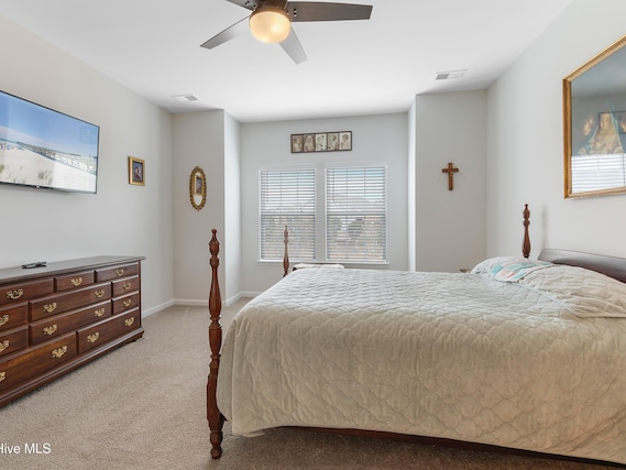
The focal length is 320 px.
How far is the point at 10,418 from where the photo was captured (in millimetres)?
1934

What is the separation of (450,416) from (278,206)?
409 centimetres

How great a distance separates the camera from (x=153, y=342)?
3223 mm

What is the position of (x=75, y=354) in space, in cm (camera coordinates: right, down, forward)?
(-193, 97, 253)

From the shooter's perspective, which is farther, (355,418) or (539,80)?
(539,80)

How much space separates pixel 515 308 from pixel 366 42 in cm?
247

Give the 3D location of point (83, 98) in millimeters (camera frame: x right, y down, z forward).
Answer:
(-2317, -1370, 3148)

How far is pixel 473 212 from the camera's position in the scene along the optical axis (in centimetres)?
411

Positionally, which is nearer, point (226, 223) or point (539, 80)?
point (539, 80)

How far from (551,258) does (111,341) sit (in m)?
3.83

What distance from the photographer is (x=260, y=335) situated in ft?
5.11

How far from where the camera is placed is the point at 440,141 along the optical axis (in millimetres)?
4105

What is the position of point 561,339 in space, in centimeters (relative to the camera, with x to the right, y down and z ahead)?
(104, 44, 139)

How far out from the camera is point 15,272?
87.4 inches

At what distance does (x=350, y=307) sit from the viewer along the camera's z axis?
1.65 meters

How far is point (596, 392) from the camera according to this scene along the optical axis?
136cm

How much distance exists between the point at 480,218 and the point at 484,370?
123 inches

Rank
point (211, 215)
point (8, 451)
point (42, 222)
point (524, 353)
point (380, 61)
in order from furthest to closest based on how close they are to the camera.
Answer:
point (211, 215) > point (380, 61) > point (42, 222) > point (8, 451) > point (524, 353)

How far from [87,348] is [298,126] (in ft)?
13.0

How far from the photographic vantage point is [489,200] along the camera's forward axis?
401 cm

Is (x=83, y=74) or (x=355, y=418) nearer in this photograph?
(x=355, y=418)

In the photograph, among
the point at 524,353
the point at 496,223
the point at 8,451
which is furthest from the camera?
the point at 496,223

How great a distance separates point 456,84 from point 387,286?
9.51 ft
